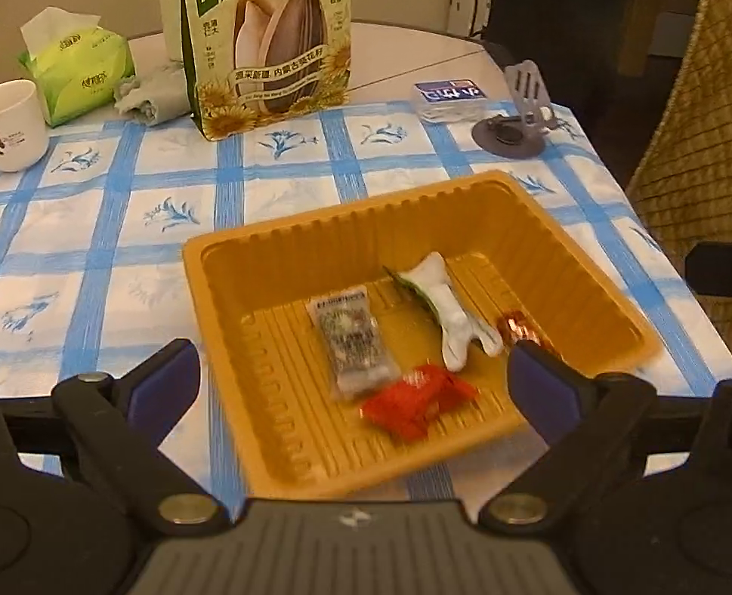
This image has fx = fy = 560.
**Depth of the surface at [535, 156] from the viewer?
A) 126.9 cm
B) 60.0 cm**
B

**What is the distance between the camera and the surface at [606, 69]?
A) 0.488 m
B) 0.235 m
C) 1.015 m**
C

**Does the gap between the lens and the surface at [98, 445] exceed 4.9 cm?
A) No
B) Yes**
B

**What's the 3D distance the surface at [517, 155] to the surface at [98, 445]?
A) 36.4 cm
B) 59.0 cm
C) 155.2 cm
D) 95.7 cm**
B

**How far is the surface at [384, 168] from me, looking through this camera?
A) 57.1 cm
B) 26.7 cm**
A

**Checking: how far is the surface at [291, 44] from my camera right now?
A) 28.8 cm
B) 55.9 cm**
B

